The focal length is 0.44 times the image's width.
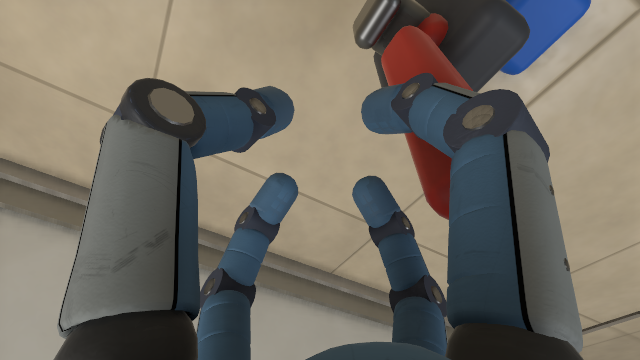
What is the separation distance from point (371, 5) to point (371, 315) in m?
0.905

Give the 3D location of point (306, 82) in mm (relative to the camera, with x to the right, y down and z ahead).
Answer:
(-24, -172, 519)

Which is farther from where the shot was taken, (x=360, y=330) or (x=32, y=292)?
(x=360, y=330)

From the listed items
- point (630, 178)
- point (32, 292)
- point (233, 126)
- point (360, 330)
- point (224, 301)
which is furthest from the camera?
point (360, 330)

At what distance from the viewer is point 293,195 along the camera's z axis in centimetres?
14.6

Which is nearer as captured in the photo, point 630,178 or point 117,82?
point 117,82

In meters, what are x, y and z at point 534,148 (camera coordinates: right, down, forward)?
(0.043, -0.006, 0.059)

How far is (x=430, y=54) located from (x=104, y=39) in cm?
54.9

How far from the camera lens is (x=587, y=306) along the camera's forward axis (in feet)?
3.336

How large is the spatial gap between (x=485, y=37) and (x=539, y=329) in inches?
9.02

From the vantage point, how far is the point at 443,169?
4.13 inches

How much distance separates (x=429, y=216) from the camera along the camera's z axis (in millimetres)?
740

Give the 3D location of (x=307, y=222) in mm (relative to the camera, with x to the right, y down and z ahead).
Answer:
(-33, 111, 771)

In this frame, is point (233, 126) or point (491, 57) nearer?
point (233, 126)

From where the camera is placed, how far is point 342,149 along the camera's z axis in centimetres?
61.2

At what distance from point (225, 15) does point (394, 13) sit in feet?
1.058

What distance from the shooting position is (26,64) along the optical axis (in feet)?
1.688

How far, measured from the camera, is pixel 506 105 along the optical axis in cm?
6.4

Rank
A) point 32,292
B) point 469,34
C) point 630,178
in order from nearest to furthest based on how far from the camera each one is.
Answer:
point 469,34, point 32,292, point 630,178

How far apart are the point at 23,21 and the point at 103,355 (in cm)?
67.5

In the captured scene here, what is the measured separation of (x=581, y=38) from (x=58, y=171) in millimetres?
1054

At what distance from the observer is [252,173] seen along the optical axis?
26.17 inches

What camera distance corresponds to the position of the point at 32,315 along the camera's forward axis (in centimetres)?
55.1
